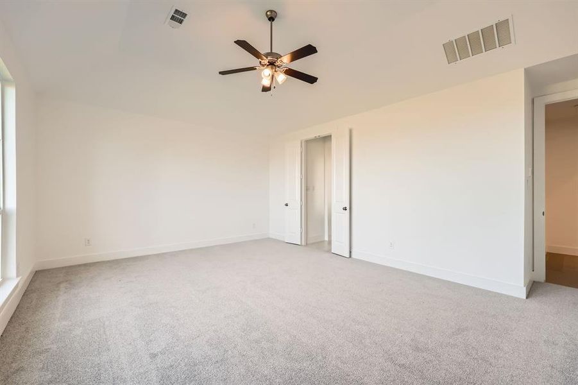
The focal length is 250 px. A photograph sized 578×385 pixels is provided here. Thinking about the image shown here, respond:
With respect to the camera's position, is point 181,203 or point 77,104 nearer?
point 77,104

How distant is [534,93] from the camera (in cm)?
344

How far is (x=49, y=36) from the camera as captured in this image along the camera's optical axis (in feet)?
8.49

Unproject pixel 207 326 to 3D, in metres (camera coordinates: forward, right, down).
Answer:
(2.29, -0.74, 1.22)

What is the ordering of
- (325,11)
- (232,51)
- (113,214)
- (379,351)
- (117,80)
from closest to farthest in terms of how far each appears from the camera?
(379,351)
(325,11)
(232,51)
(117,80)
(113,214)

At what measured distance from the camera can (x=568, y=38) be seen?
2461 mm

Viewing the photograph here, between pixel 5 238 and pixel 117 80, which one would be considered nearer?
pixel 5 238

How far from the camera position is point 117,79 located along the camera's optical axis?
3.66 metres

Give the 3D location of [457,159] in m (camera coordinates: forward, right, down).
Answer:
(3.44, 2.29, -0.45)

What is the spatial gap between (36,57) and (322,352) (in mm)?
4297

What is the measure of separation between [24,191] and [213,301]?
2.74 metres

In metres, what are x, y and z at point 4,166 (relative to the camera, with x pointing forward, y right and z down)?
(2.71, -3.04, -0.28)

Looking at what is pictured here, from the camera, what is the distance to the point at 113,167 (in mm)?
4477

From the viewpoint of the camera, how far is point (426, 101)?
374cm

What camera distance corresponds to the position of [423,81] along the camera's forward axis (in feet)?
11.2

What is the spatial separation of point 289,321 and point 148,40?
135 inches

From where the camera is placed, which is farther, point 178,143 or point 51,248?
point 178,143

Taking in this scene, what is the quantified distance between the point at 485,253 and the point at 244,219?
4.66 m

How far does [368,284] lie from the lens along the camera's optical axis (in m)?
3.34

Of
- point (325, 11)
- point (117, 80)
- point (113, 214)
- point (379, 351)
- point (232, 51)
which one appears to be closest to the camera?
point (379, 351)

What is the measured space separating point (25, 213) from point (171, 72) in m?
2.61

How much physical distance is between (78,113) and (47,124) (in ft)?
1.44

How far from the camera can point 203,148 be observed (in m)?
5.51
